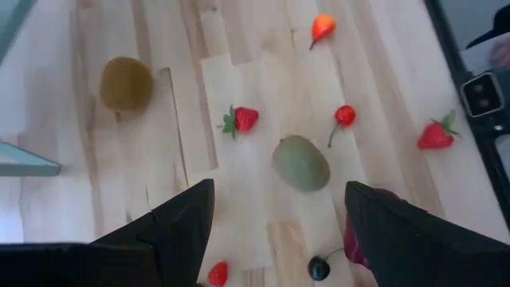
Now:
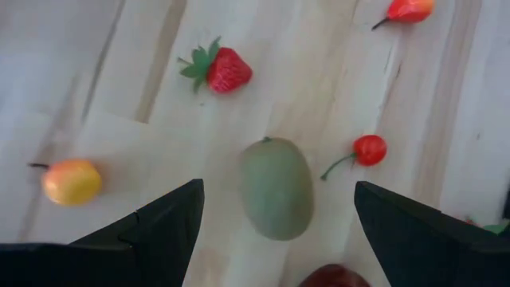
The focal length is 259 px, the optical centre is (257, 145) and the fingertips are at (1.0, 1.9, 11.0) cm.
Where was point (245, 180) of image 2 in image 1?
[282, 167]
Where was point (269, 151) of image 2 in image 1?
[286, 146]
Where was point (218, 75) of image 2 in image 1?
[241, 123]
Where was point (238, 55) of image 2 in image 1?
[246, 107]
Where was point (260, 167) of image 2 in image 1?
[285, 156]
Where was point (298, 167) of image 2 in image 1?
[305, 145]
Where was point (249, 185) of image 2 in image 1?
[285, 168]
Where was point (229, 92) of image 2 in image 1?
[251, 128]
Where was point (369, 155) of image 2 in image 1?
[347, 118]
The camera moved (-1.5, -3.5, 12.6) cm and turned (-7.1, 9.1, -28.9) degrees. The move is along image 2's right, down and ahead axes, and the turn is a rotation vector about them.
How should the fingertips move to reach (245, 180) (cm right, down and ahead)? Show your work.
In image 1: (282, 167)
Lens distortion: small
Without the rotation = (282, 167) rotated by (7.1, -9.1, 28.9) degrees = (237, 135)
Parallax in y = 135 - 180 = -45 px
Pixels from centre = 135 - 145 = -10 px
Depth = (focal length * move down - pixels from centre * move ahead) / parallax = (259 * (-3.5) - (-10) * 12.6) / (-45) = (-906.5 - (-126)) / (-45) = -780.5 / (-45) = 17.3 cm
Right of the camera = (x - centre x) * depth / focal length = (245 - 257) * 17.3 / 259 = -0.8 cm
Down from the camera = (y - centre y) * depth / focal length = (180 - 145) * 17.3 / 259 = 2.3 cm
From the fingertips = (right, down, depth) - fingertips = (-0.8, 2.3, 17.3) - (1.0, 1.9, 11.0) = (-1.8, 0.4, 6.3) cm
Is that point where the fingertips would close? no
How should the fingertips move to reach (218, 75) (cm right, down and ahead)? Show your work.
In image 1: (241, 123)
Lens distortion: small
Without the rotation = (241, 123) rotated by (7.1, -9.1, 28.9) degrees = (221, 75)
Parallax in x = 221 - 218 = 3 px, too small to triangulate
Depth: about 17.6 cm
Right of the camera = (x - centre x) * depth / focal length = (218 - 257) * 17.6 / 259 = -2.7 cm
Down from the camera = (y - centre y) * depth / focal length = (75 - 145) * 17.6 / 259 = -4.8 cm
From the fingertips = (right, down, depth) - fingertips = (-2.7, -4.8, 17.6) - (1.0, 1.9, 11.0) = (-3.7, -6.7, 6.6) cm
Is that point where the fingertips would close? no
